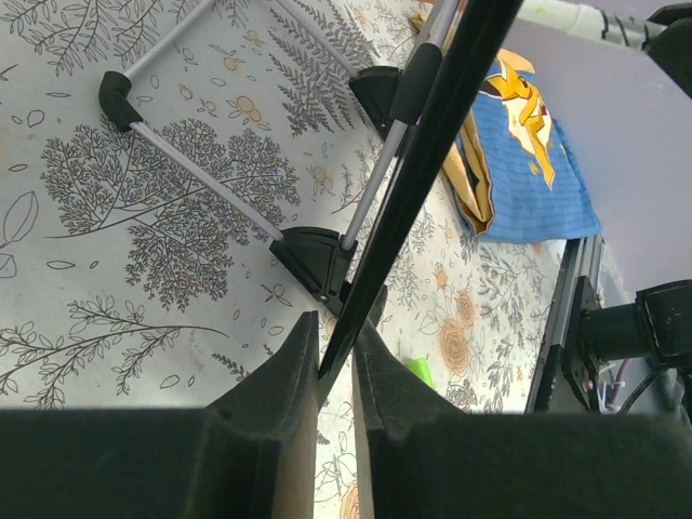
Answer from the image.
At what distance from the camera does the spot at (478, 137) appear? about 0.409 m
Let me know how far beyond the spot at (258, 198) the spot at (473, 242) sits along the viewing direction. about 0.178 m
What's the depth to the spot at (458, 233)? about 0.405 m
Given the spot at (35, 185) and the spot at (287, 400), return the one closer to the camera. the spot at (287, 400)
